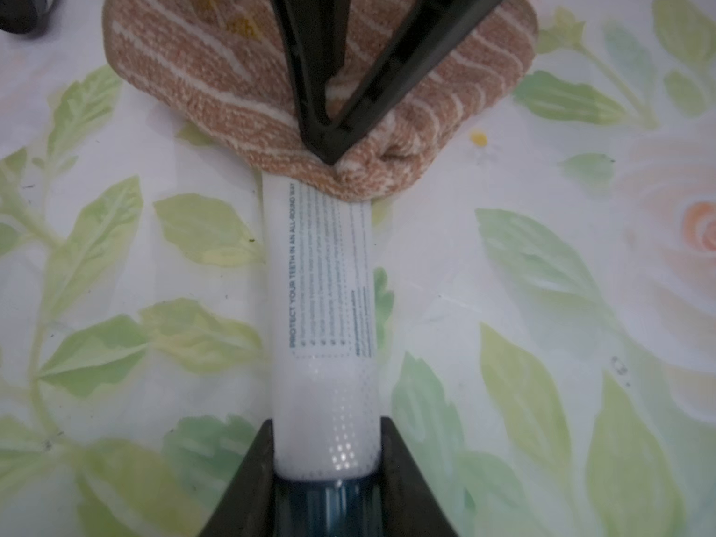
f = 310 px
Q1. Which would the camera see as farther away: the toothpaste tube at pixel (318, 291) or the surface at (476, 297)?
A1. The surface at (476, 297).

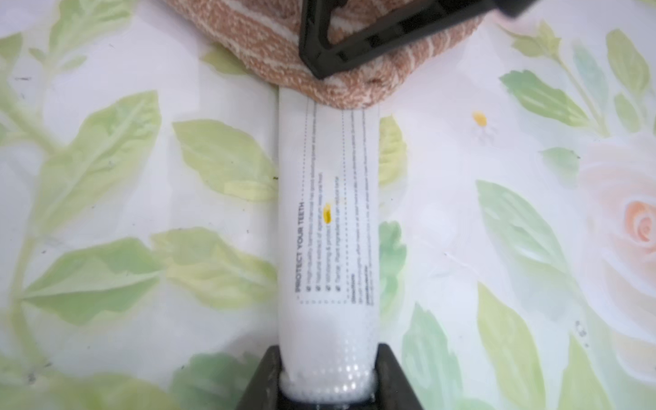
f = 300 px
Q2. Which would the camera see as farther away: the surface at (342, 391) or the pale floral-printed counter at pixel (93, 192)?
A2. The pale floral-printed counter at pixel (93, 192).

